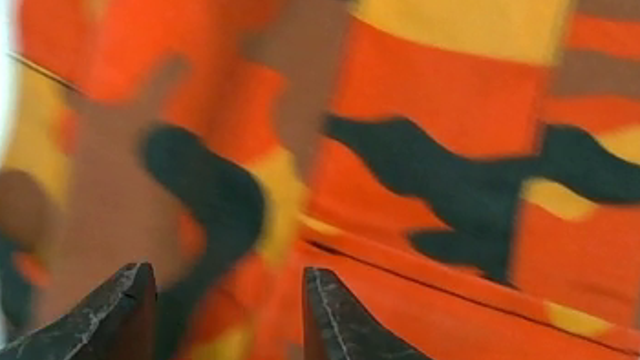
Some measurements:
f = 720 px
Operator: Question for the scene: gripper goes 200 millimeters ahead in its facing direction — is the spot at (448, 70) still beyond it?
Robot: No
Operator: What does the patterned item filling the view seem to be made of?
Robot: It seems to be made of fabric.
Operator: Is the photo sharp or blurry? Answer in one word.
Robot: Blurry
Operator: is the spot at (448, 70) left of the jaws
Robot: No
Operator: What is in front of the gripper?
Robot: A camouflage-patterned item in orange, yellow, brown and dark green fills nearly the whole view.
